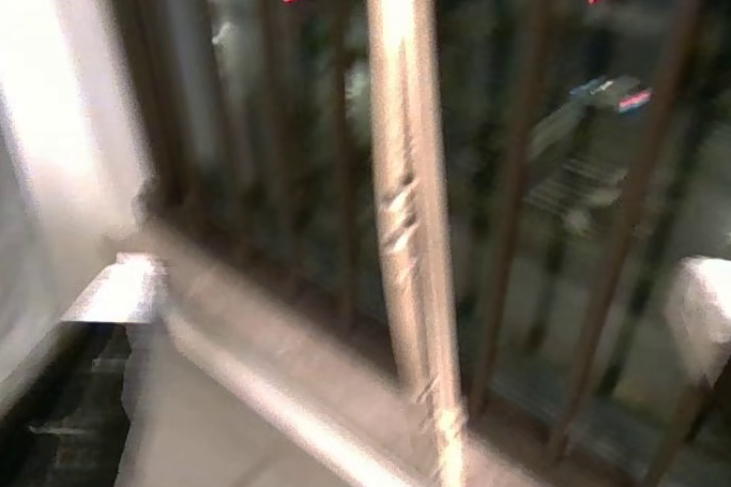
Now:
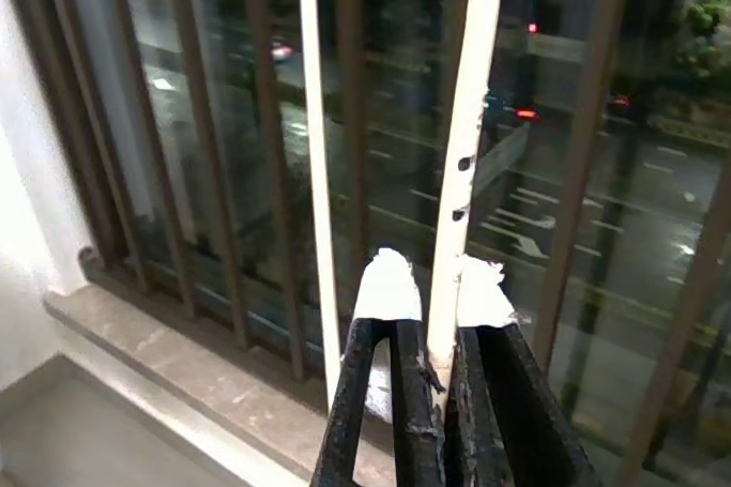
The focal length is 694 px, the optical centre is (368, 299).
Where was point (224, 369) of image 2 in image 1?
[275, 312]
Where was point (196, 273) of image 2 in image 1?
[252, 218]
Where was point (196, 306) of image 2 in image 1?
[251, 250]
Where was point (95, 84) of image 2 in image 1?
[168, 26]
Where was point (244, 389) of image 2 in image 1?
[292, 333]
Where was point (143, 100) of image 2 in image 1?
[208, 44]
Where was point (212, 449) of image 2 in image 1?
[257, 391]
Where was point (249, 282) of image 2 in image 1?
[304, 231]
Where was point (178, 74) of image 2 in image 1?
[246, 20]
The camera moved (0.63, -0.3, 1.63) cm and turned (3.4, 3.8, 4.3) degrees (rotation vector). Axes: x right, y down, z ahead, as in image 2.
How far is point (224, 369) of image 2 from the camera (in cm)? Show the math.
In image 1: (275, 312)
Lens distortion: small
Corrected for the turn = (275, 312) rotated by (-3.4, -3.8, -4.3) degrees = (230, 362)
Disparity in y = 362 - 369 = -7 px, too small to triangulate
Depth ≈ 123.6 cm
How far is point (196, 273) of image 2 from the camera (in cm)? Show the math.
In image 1: (252, 218)
Lens distortion: small
Corrected for the turn = (252, 218) rotated by (-3.4, -3.8, -4.3) degrees = (201, 269)
Disparity in x = 201 - 196 = 5 px, too small to triangulate
Depth ≈ 122.0 cm
